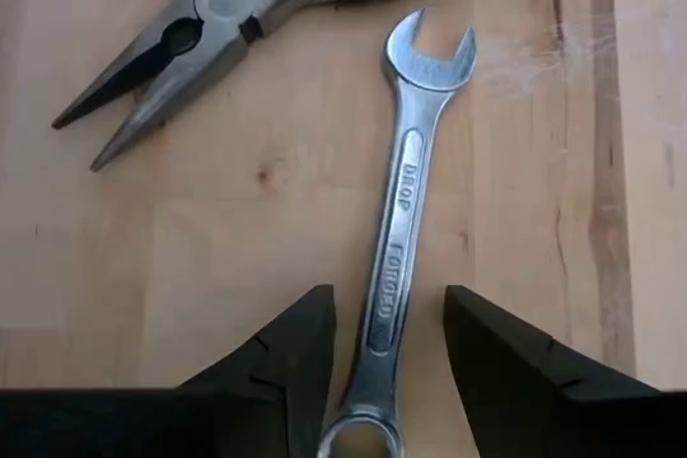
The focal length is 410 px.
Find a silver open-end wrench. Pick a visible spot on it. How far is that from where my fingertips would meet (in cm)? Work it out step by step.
Where the fingertips would meet: pixel (397, 305), depth ≈ 11.0 cm
Silver open-end wrench: pixel (428, 80), depth ≈ 10.4 cm
Ahead = object depth − fingertip depth = 10.4 − 11.0 = -0.6 cm
Right of the fingertips ≈ 0.7 cm
Down from the fingertips ≈ -5.8 cm
Straight-line distance = √(ahead² + right² + down²) = √((-0.6)² + 0.7² + (-5.8)²) = 5.9 cm
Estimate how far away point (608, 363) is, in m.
0.100
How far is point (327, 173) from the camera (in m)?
0.104
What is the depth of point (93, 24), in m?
0.107
